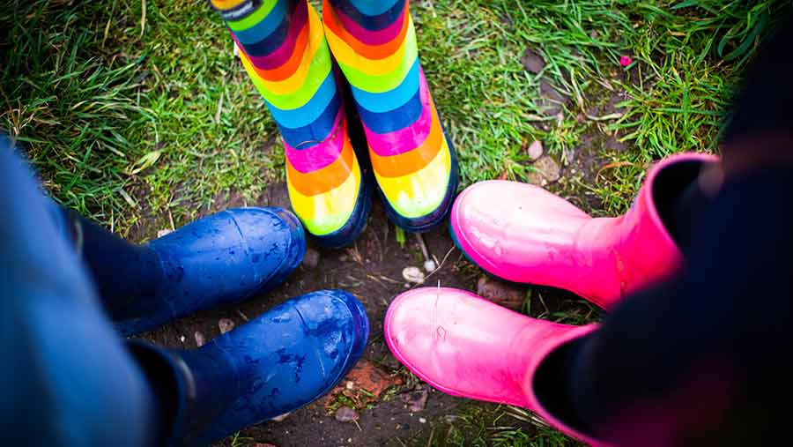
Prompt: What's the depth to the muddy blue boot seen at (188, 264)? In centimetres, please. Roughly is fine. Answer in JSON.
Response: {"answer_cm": 66}

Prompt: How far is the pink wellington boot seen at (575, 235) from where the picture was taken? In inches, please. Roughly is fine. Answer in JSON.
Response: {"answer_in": 25}

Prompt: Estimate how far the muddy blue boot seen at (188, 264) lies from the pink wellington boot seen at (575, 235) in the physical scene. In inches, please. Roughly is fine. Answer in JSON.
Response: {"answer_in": 15}

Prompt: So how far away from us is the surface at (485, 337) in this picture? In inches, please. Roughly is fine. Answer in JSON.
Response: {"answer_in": 26}

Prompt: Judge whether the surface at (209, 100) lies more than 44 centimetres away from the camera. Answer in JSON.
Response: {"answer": true}

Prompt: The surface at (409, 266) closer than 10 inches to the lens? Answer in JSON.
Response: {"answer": false}

